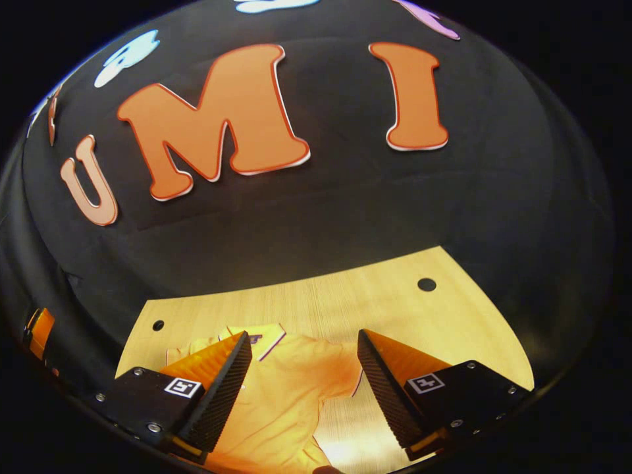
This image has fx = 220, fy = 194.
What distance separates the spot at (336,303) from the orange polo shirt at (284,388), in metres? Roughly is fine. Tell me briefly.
It comes to 0.27 metres.
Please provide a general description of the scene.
A gripper with two dark fingers is positioned over a garment lying on a light, wood-toned board. Beyond the board is a dark, fabric-like surface decorated with letters and other colourful shapes.
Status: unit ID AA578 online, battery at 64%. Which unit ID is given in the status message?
AA578
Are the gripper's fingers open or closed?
The gripper's fingers are open, with a gap between them.
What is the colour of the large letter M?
Orange
